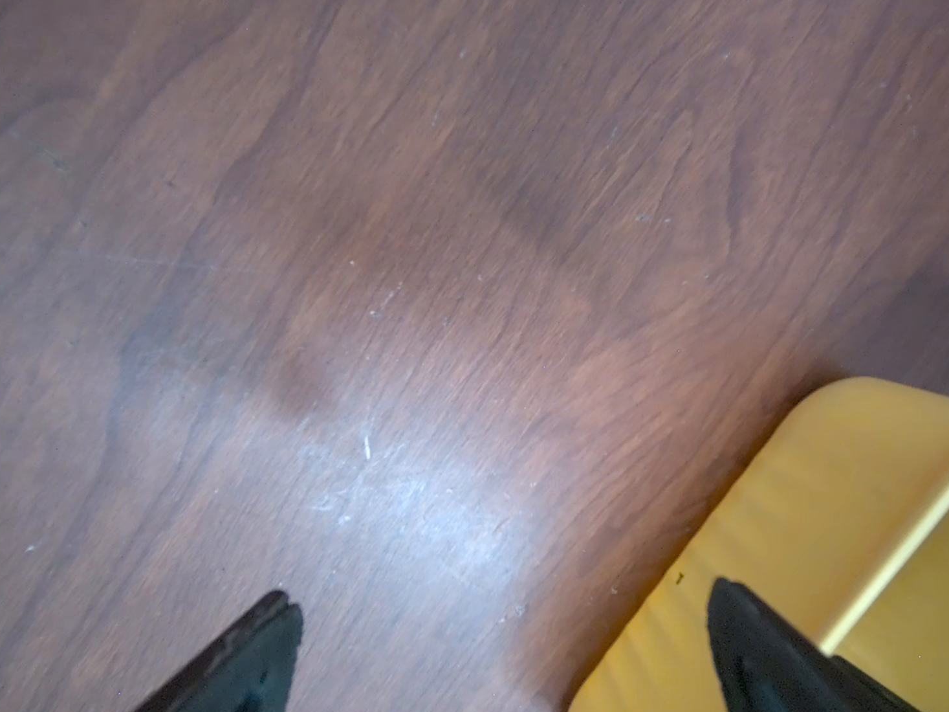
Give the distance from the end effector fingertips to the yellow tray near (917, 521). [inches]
4.9 in
